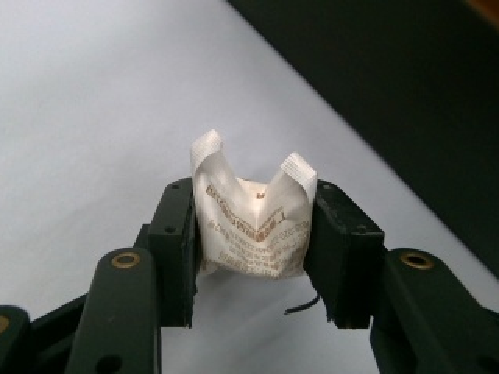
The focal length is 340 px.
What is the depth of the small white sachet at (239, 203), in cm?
8.6
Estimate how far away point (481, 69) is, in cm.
7.8
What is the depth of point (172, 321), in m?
0.075
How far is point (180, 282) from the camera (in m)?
0.073
